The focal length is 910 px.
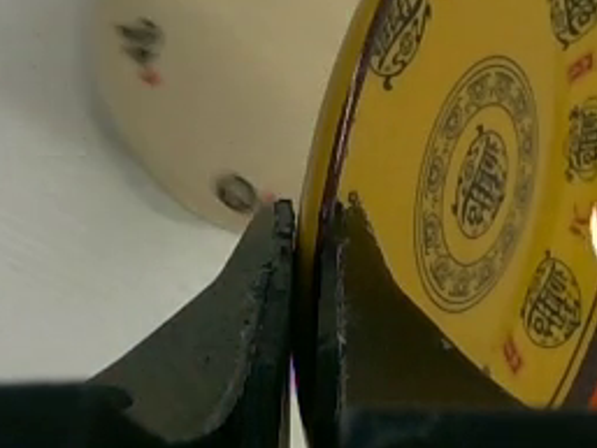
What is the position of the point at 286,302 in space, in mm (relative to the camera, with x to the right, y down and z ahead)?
(-1, 10, 123)

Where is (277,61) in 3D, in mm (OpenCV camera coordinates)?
(-8, -67, 367)

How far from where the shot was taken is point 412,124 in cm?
17.6

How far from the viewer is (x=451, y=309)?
0.210 meters

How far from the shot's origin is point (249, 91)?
1.191ft

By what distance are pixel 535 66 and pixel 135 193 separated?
181 mm

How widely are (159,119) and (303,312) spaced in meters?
0.224

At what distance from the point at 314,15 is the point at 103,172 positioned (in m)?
0.109

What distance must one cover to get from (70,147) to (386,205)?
18.9 centimetres

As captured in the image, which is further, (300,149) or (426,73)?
(300,149)

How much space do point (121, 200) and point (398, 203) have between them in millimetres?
185

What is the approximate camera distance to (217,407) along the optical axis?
0.267 feet

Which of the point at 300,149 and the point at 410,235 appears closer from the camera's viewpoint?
the point at 410,235

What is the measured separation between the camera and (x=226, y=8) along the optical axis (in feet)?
1.164

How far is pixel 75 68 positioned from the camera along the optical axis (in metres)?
0.332

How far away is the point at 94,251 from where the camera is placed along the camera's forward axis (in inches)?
13.36

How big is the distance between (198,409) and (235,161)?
0.280 m

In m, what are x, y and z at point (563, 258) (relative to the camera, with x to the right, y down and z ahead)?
(0.070, 0.009, 0.239)

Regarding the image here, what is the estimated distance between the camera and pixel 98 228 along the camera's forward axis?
0.340 meters

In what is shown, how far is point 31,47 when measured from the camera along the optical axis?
1.066ft
